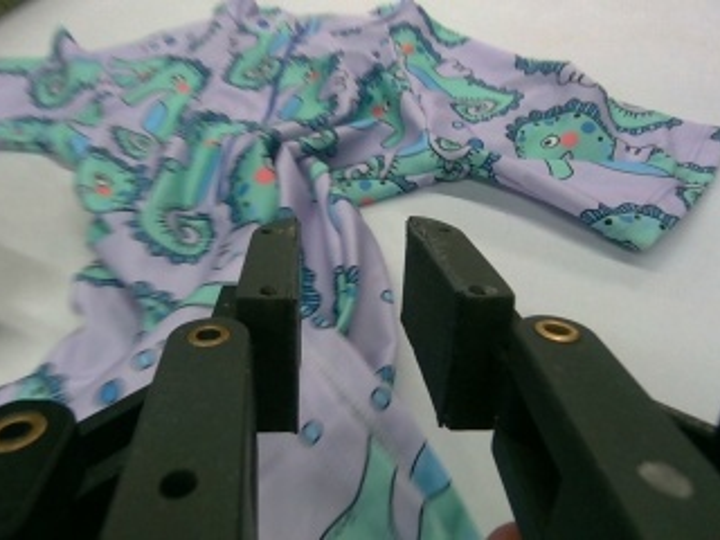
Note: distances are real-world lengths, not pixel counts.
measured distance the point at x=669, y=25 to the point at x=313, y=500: 37.5 centimetres
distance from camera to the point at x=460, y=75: 30.8 centimetres
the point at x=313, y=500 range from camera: 13.9 centimetres
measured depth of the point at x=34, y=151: 28.5 centimetres
